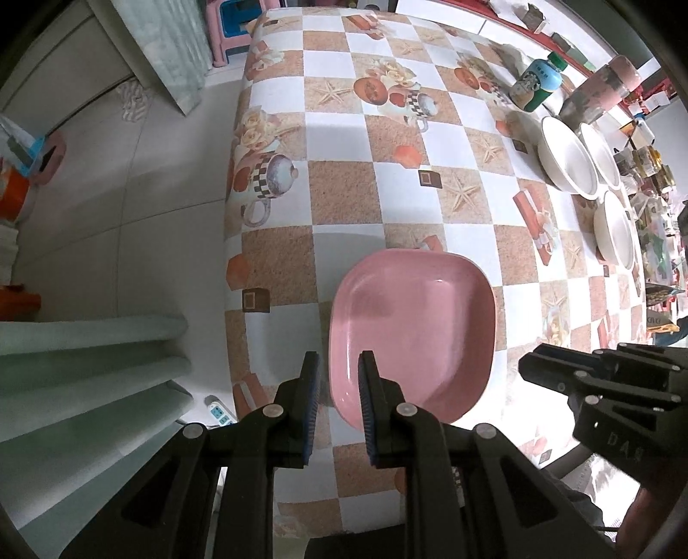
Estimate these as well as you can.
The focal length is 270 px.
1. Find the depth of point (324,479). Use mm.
201 mm or so.
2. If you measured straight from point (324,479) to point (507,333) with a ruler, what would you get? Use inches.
They're about 9.0 in apart.
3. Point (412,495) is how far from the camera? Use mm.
I'd say 46 mm.
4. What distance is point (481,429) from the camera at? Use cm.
About 6.4 cm.
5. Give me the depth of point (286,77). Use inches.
8.8 in, roughly.
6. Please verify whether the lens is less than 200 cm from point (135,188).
Yes.
